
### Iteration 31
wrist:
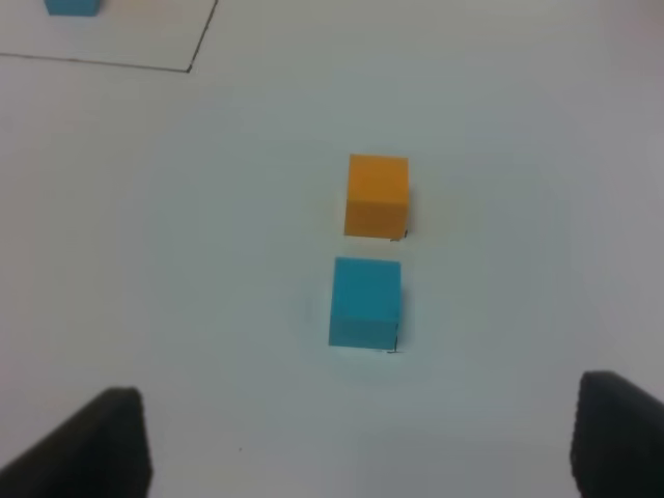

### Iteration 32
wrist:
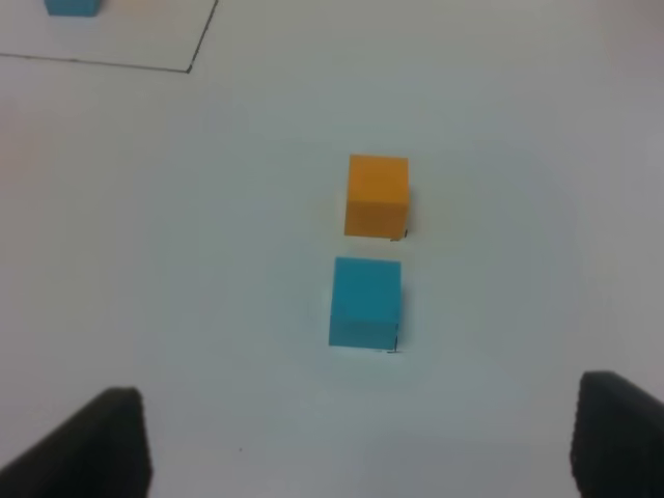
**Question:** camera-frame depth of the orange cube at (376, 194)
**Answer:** 0.411 m.

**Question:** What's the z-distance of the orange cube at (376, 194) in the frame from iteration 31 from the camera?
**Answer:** 0.411 m.

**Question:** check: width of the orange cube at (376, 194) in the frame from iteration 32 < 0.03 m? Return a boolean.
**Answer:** False

